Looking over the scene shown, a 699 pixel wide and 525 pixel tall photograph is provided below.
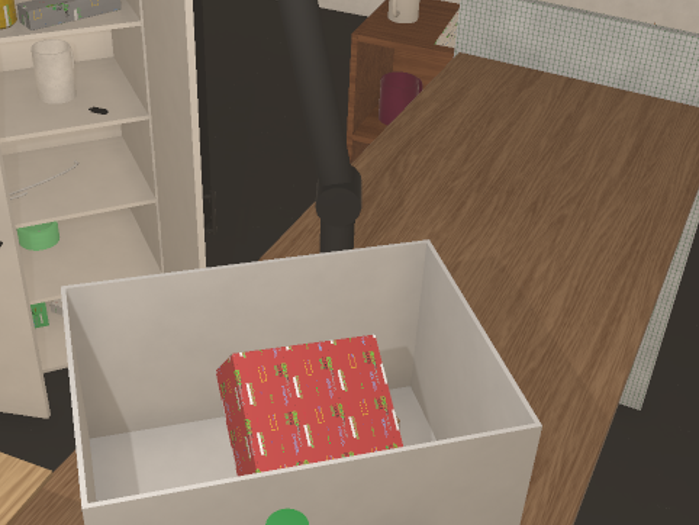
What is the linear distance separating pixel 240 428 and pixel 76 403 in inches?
6.92

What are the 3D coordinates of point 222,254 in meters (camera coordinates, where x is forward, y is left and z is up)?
(2.787, 0.354, 0.022)

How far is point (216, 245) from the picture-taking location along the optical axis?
2820 mm

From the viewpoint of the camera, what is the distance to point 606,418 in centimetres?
121.4

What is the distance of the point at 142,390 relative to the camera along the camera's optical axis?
1124 millimetres

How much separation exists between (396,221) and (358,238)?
7.8 centimetres

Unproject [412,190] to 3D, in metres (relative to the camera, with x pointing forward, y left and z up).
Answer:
(1.624, -0.102, 0.116)

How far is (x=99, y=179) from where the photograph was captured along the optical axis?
228.0 cm

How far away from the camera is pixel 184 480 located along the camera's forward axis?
1098 mm

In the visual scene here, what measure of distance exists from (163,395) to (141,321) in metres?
0.113

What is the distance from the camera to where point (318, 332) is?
45.15 inches

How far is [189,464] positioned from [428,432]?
0.281 metres

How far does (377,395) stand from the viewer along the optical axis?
1.036 metres

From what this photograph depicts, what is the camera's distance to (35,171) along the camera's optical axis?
90.26 inches

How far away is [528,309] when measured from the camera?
1383mm

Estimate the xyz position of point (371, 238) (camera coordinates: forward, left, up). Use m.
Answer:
(1.507, -0.034, 0.036)
